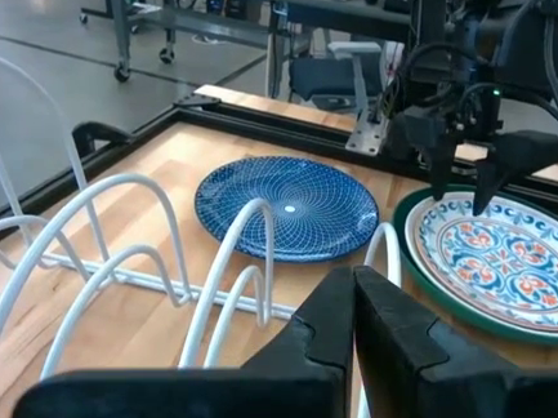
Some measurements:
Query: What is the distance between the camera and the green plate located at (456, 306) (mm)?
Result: 376 mm
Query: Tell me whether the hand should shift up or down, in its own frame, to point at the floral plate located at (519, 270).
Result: Down
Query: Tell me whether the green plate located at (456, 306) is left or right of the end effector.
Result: Right
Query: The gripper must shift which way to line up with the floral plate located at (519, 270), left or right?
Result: Right
